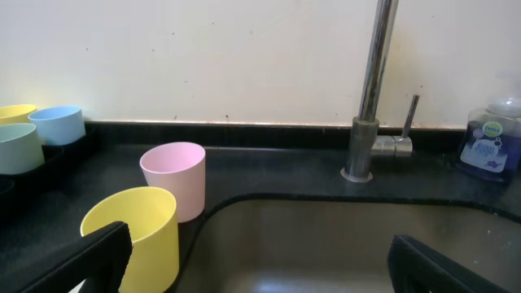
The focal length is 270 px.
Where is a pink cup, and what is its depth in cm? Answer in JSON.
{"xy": [172, 163], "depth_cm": 36.6}
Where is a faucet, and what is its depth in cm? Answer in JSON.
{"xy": [369, 145], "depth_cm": 42.6}
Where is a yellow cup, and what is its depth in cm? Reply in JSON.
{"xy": [142, 206], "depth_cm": 28.2}
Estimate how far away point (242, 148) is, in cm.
54.9
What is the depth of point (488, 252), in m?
0.37
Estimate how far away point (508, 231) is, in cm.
36.8
